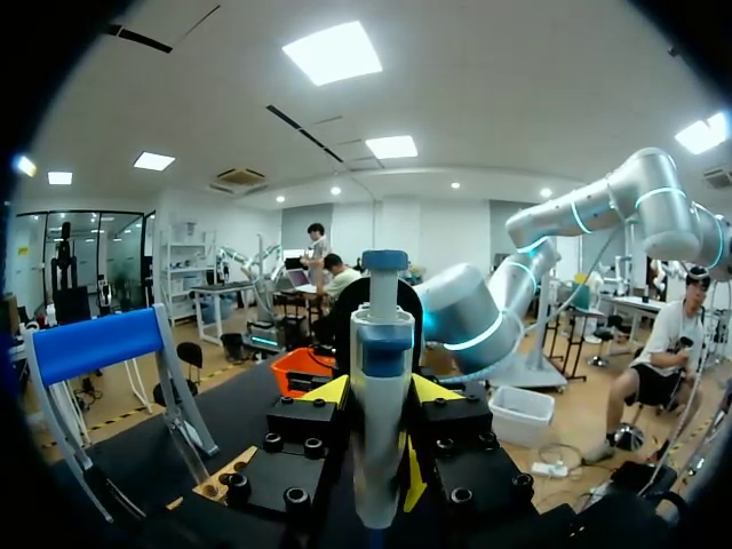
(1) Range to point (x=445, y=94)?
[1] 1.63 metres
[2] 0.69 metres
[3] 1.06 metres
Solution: [1]
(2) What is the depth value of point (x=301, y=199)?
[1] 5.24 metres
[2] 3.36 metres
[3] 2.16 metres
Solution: [1]
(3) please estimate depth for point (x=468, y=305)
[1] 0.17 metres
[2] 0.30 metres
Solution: [2]
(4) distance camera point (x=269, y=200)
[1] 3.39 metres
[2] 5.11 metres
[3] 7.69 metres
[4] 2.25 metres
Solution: [2]
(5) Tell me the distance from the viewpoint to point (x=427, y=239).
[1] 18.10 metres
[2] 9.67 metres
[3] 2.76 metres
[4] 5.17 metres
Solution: [4]
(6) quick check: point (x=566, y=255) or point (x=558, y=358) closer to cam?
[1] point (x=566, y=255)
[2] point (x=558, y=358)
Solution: [2]
